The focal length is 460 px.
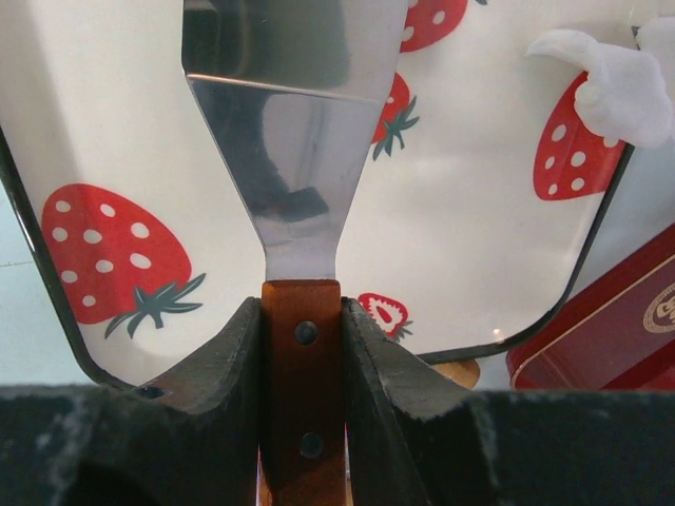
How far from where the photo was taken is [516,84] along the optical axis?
0.200 meters

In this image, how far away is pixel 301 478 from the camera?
0.356 feet

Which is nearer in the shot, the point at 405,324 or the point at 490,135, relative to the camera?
the point at 490,135

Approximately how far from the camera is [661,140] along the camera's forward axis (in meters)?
0.187

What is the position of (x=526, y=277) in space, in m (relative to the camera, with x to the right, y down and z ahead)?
(0.108, 0.014, 0.269)

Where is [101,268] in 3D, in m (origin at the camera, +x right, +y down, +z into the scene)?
(-0.107, 0.007, 0.198)

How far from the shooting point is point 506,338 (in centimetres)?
28.3

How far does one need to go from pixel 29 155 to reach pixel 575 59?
0.213m

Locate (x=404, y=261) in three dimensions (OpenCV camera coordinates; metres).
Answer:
(0.035, 0.005, 0.243)

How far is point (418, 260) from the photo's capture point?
245mm

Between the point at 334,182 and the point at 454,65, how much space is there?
96mm

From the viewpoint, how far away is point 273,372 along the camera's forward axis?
0.111m

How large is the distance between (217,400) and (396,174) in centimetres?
16.1

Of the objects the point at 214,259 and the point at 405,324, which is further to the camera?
the point at 405,324

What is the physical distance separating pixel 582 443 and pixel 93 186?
0.624 ft

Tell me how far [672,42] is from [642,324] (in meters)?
0.219

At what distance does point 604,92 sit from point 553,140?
38 mm

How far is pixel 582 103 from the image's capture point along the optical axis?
0.643 ft

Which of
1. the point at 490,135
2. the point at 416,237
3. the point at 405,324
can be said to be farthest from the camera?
the point at 405,324

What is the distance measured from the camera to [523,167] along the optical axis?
22.6 centimetres

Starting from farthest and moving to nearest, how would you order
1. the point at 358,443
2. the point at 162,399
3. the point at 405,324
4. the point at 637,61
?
the point at 405,324 > the point at 637,61 > the point at 358,443 > the point at 162,399

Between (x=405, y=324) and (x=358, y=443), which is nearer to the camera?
(x=358, y=443)

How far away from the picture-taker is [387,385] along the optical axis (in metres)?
0.076
